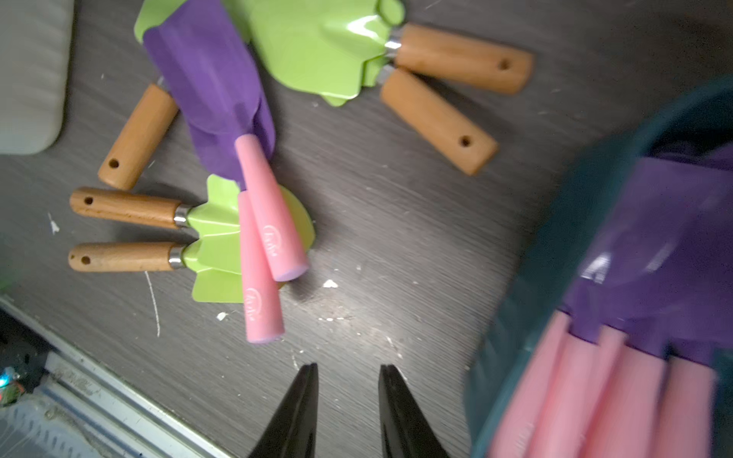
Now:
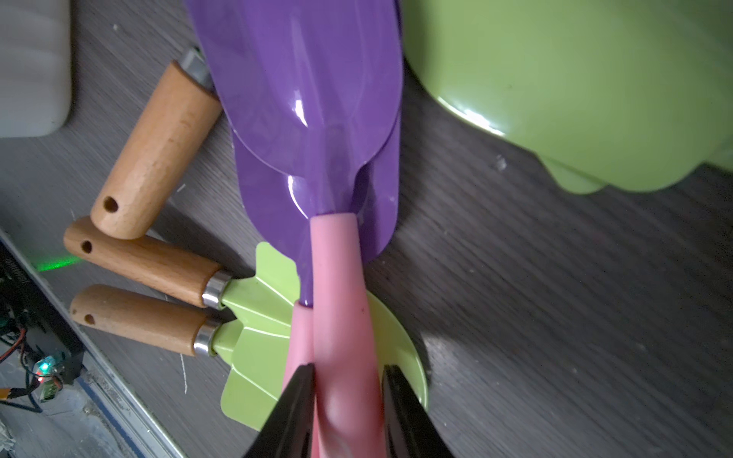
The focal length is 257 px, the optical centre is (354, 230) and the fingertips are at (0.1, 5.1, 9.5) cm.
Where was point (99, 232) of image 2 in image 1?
[99, 189]
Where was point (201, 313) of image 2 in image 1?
[170, 241]
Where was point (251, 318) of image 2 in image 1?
[209, 227]
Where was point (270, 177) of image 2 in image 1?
[209, 139]
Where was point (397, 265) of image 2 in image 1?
[284, 166]
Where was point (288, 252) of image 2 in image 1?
[228, 176]
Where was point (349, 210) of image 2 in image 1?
[253, 133]
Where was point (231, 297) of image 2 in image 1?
[194, 215]
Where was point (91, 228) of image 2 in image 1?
[90, 189]
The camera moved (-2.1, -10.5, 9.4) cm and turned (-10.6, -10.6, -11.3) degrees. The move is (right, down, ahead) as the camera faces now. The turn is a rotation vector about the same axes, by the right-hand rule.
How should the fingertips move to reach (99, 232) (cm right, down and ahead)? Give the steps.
Same point in image 1: (99, 189)
Lens distortion: small
Corrected for the turn = (99, 189) rotated by (10.6, 10.6, 11.3) degrees = (183, 107)
Shift in y = 107 - 232 = -125 px
Pixels from centre = 107 - 230 = -123 px
Depth = (focal length * move down - pixels from centre * move ahead) / shift = (257 * (-10.5) - (-123) * 9.4) / (-125) = (-2698.5 - (-1156.2)) / (-125) = -1542.3 / (-125) = 12.3 cm
Right of the camera = (x - centre x) * depth / focal length = (99 - 354) * 12.3 / 257 = -12.2 cm
Down from the camera = (y - centre y) * depth / focal length = (232 - 230) * 12.3 / 257 = 0.1 cm
Offset = (right, down, depth) - fingertips = (-12.2, 0.1, 12.3) - (0.1, 5.1, 9.5) = (-12.3, -5.0, 2.8) cm
Between the fingers? no
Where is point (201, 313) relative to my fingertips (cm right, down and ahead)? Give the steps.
Same point in image 1: (170, 241)
Lens distortion: small
Corrected for the turn = (170, 241) rotated by (10.6, 10.6, 11.3) degrees = (237, 166)
Shift in y = 166 - 313 = -147 px
Pixels from centre = 166 - 230 = -64 px
Depth = (focal length * move down - pixels from centre * move ahead) / shift = (257 * (-10.5) - (-64) * 9.4) / (-147) = (-2698.5 - (-601.6)) / (-147) = -2096.9 / (-147) = 14.3 cm
Right of the camera ≈ -8.5 cm
Down from the camera ≈ 4.3 cm
Offset = (right, down, depth) - fingertips = (-8.5, 4.3, 14.3) - (0.1, 5.1, 9.5) = (-8.6, -0.8, 4.8) cm
Between the fingers? no
